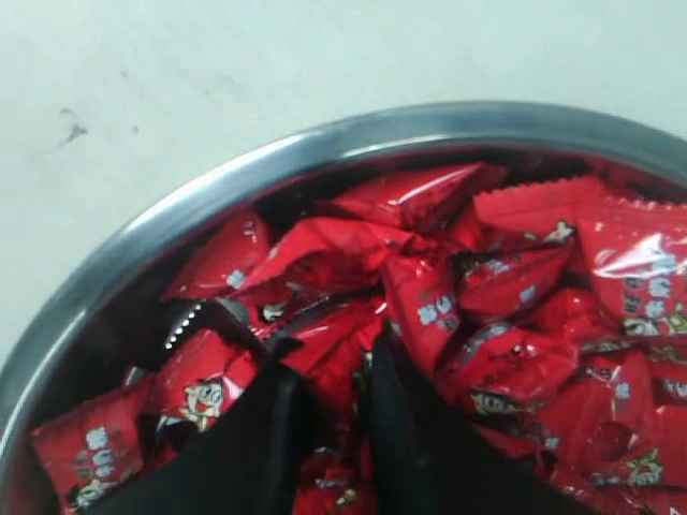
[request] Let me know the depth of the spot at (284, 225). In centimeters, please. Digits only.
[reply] 12.1
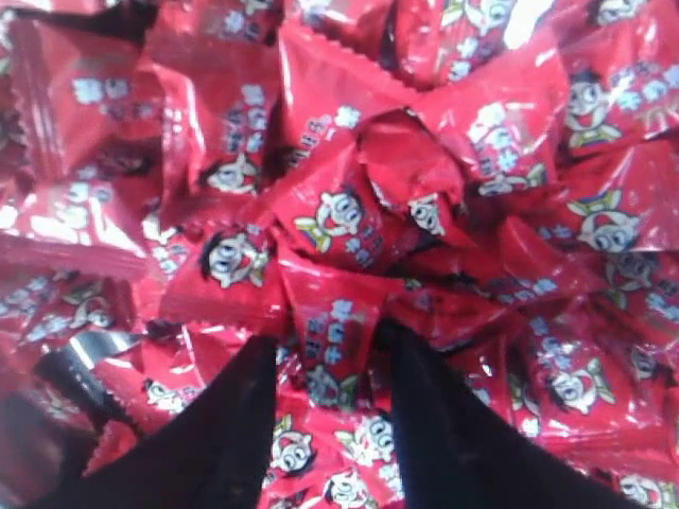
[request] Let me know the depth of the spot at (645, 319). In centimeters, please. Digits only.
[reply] 12.4
